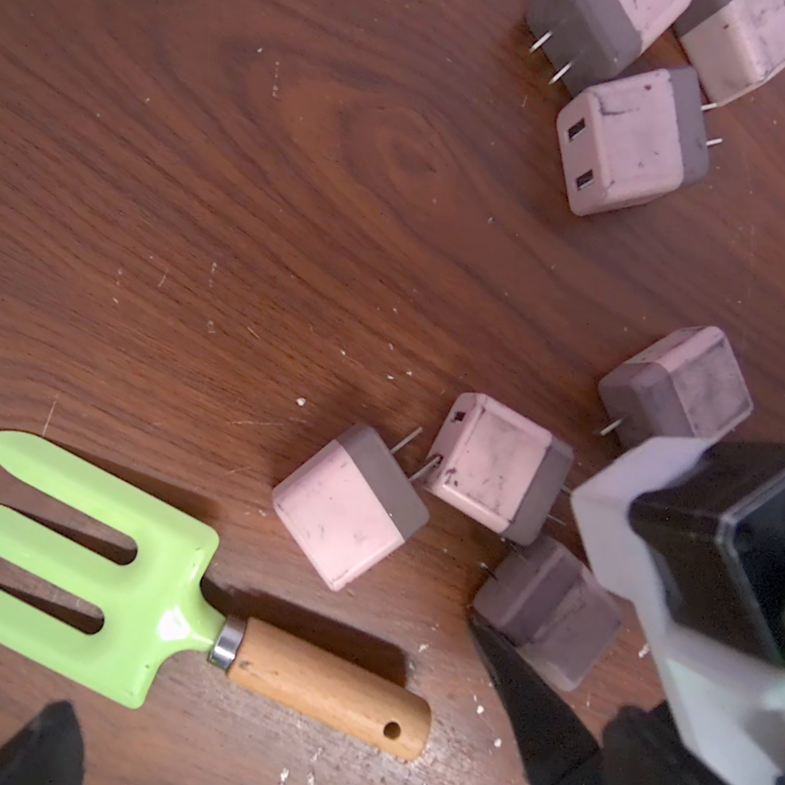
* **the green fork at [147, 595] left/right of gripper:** left
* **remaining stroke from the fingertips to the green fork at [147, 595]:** 81 mm
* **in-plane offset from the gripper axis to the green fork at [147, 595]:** left by 68 mm, down by 58 mm
